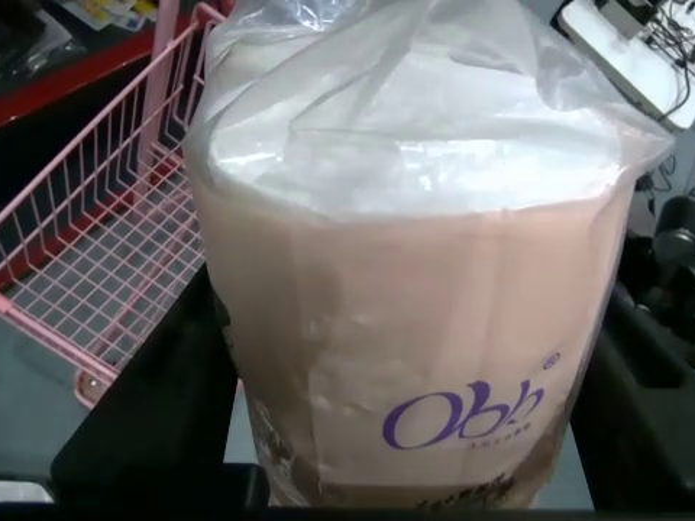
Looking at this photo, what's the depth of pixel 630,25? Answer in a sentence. Measured from the camera, pixel 630,25 is 1.132 metres away.
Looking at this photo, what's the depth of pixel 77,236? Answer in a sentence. Measured from the camera, pixel 77,236 is 1.200 metres away.
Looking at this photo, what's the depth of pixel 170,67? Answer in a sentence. Measured from the camera, pixel 170,67 is 0.700 metres away.
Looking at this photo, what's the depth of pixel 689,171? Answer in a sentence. Measured from the camera, pixel 689,171 is 2.432 metres away.
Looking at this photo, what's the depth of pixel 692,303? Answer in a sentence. Measured from the camera, pixel 692,303 is 1.627 metres away.
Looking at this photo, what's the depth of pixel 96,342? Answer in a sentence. Measured from the camera, pixel 96,342 is 1.165 metres away.
